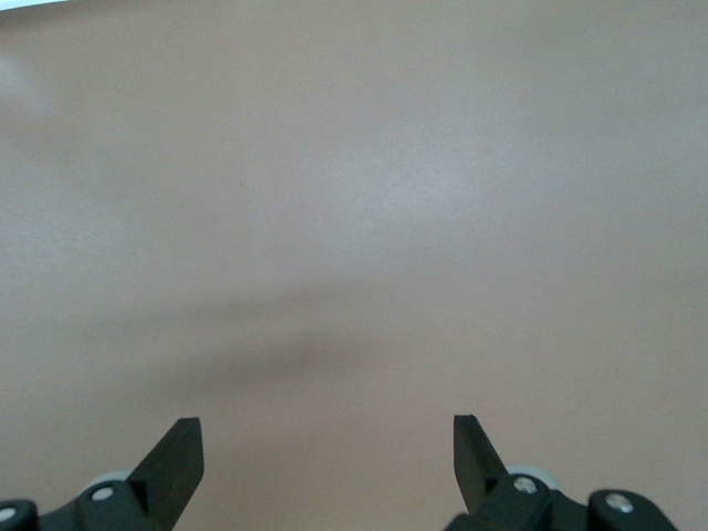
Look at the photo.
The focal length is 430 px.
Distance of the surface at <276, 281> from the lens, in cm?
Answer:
63 cm
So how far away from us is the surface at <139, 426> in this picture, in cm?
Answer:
65 cm
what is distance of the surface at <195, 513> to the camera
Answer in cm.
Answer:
66 cm
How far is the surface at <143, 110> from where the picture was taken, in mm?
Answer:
603 mm
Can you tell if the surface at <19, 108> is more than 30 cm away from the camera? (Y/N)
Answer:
Y
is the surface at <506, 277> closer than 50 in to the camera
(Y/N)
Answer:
Y
